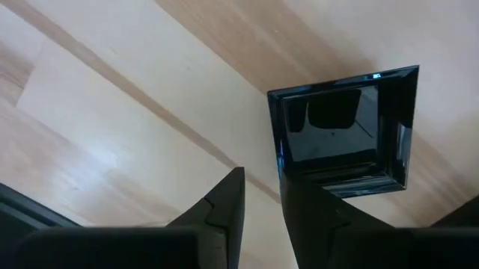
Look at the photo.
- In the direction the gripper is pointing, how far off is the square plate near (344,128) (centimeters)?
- 1.3 cm
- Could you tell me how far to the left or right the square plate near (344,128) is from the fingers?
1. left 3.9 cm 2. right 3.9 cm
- 2
